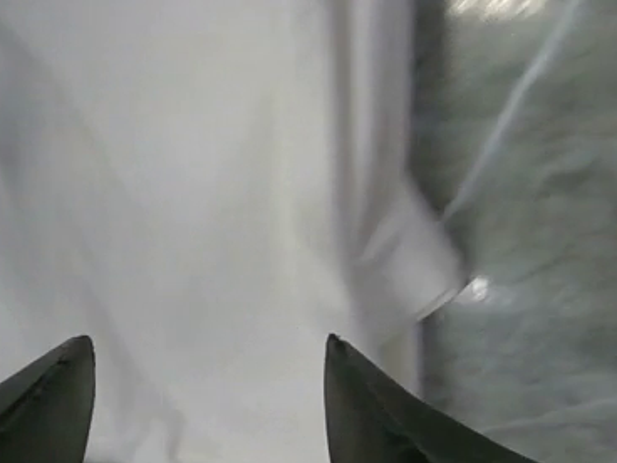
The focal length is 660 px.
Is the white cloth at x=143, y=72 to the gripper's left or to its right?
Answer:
left
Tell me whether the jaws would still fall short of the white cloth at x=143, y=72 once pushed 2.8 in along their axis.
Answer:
yes
